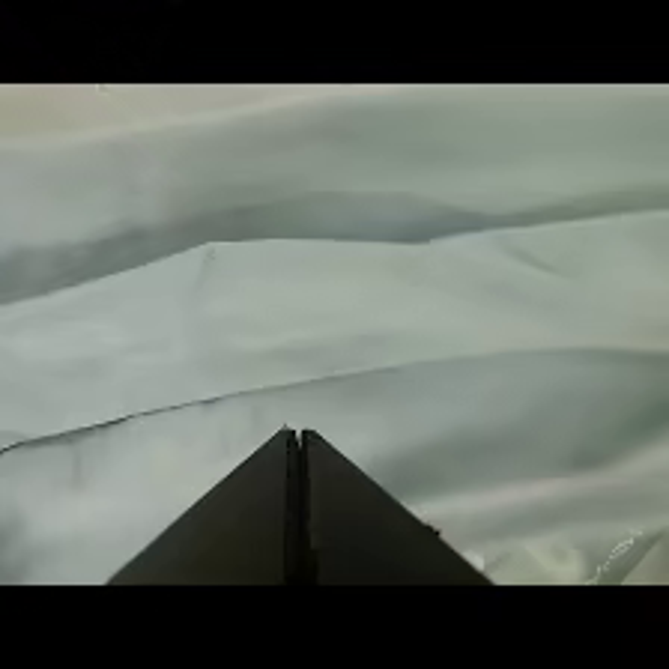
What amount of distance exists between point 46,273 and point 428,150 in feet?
0.605

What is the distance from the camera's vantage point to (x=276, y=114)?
0.299m

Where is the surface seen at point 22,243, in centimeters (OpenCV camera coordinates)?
(-10.0, -3.6, 24.7)

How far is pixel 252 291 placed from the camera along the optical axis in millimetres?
291

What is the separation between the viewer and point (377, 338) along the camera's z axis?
1.051ft

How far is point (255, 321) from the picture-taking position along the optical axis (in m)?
0.292

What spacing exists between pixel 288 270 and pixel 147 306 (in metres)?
0.062

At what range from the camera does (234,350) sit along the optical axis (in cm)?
28.8

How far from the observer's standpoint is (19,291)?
0.810ft

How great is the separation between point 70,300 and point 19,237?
0.089 ft

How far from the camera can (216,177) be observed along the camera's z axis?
0.934 ft

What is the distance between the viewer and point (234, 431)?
289 millimetres

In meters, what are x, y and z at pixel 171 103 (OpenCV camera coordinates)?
(-0.054, -0.094, 0.277)

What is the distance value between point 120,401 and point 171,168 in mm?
91

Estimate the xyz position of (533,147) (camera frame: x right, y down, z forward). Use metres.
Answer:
(0.110, -0.099, 0.356)

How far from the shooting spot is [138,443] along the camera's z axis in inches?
10.64

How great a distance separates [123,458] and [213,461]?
0.117 ft

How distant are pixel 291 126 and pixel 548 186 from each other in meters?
0.138
